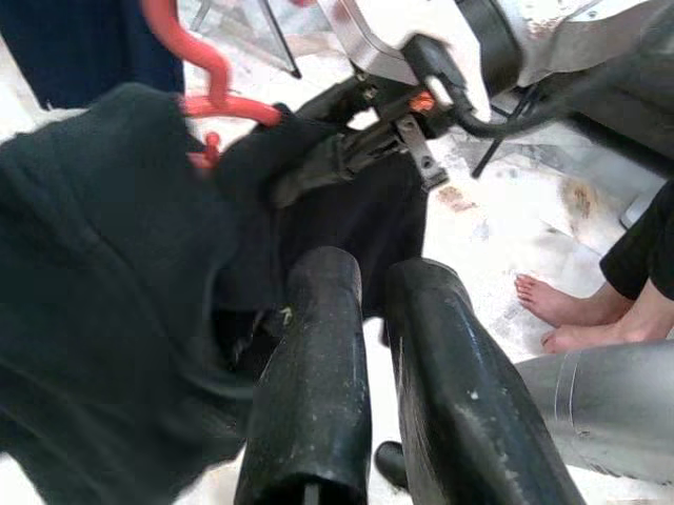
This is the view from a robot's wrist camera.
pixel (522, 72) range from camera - 19.0 centimeters
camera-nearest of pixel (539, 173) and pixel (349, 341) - Pixel (349, 341)
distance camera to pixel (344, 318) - 6.9 centimeters
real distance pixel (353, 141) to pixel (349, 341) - 14.9 centimeters
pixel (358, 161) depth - 20.1 centimeters
